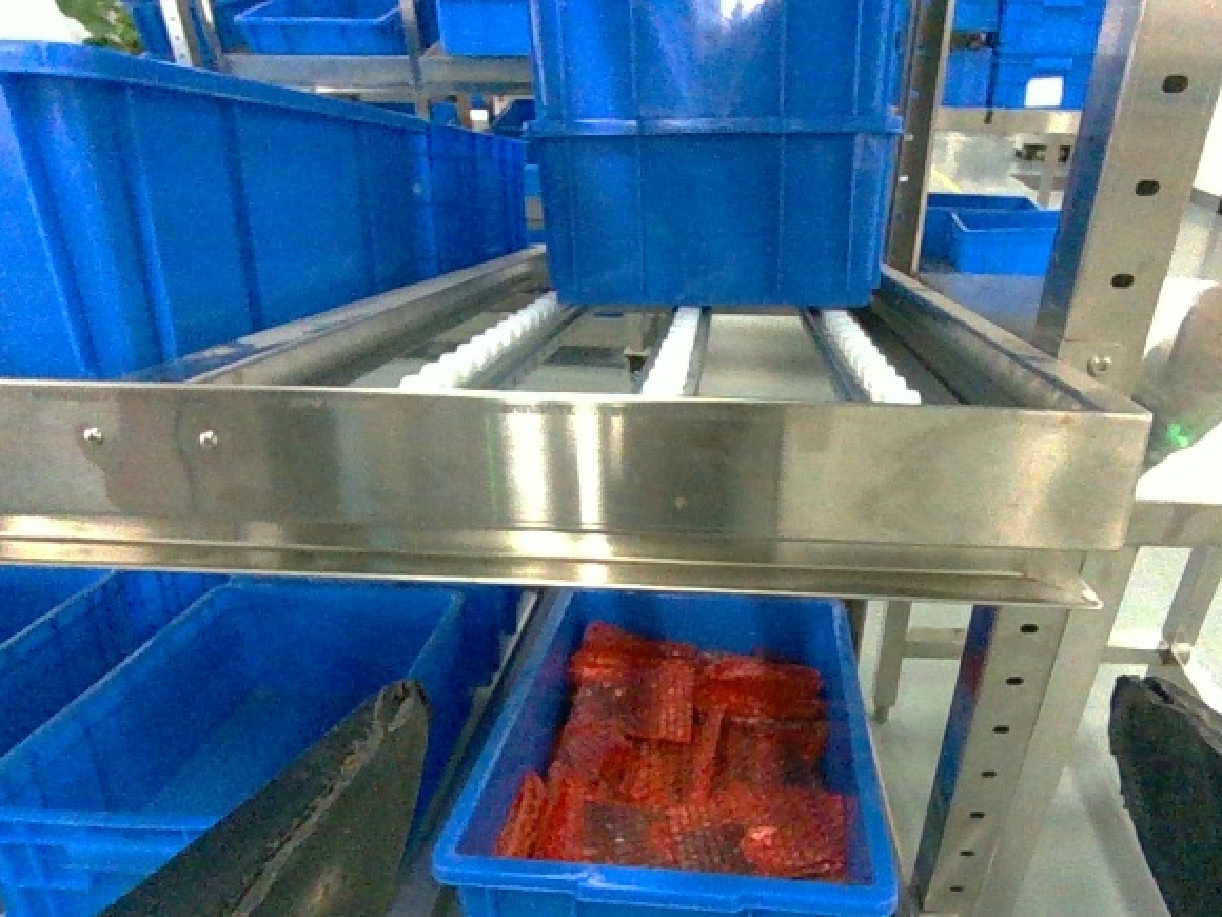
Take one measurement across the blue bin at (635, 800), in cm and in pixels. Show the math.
Physical span ≈ 34.9 cm
Edge pixels: (461, 798), (884, 805)
Span in pixels = √((884 − 461)² + (805 − 798)²) = 423 px
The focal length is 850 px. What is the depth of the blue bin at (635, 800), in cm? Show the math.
Depth = focal length × physical span / span in pixels = 850 × 34.9 / 423 = 70.1 cm
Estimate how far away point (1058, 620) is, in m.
0.590
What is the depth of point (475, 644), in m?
1.082
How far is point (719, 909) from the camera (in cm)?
61.8
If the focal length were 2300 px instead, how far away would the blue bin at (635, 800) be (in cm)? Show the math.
Depth = focal length × physical span / span in pixels = 2300 × 34.9 / 423 = 189.8 cm
